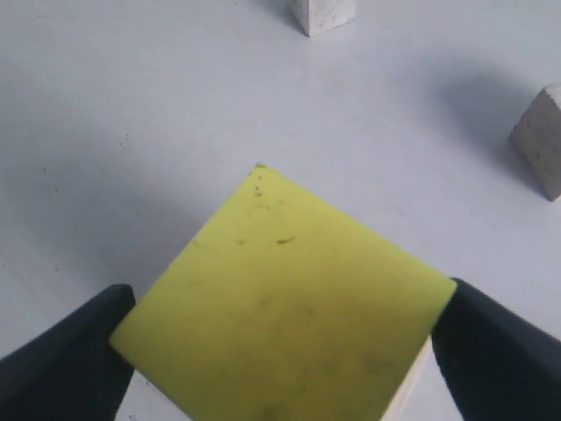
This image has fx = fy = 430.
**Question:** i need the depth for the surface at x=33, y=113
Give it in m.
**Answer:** 0.317 metres

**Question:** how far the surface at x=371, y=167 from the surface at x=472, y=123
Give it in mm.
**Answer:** 74 millimetres

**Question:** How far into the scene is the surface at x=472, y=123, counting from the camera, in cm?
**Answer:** 28.3 centimetres

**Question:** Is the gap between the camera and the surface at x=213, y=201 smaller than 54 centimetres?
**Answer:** yes

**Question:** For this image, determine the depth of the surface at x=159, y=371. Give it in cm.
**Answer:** 9.9 centimetres

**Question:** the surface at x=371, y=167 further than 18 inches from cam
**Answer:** no

